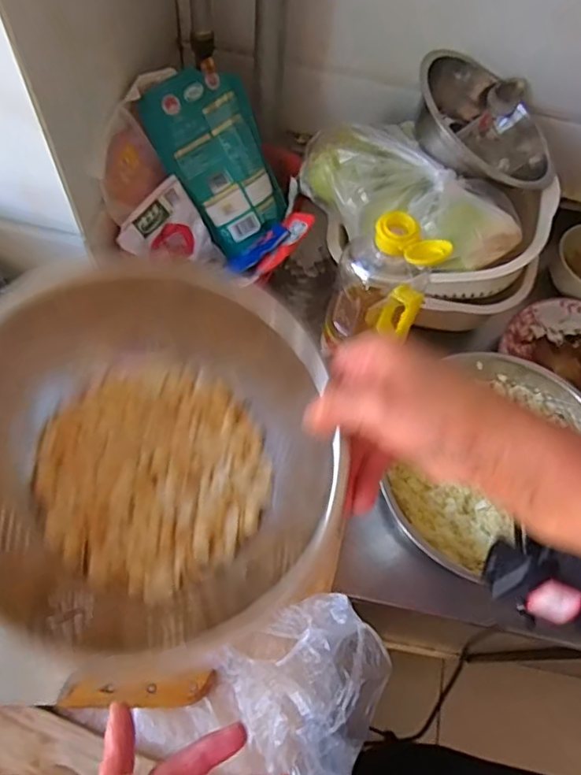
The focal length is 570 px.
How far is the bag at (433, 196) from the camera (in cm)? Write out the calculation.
Edges: (314, 137), (487, 266)
Actual size: about 22.7 cm
Apparent size = sqrt((487 - 314)^2 + (266 - 137)^2) = 216 px
Depth = focal length * actual size / apparent size = 570 * 22.7 / 216 = 59.9 cm
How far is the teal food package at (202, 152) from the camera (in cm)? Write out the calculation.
Edges: (172, 74), (258, 237)
Actual size: about 20.4 cm
Apparent size = sqrt((258 - 172)^2 + (237 - 74)^2) = 184 px
Depth = focal length * actual size / apparent size = 570 * 20.4 / 184 = 63.2 cm
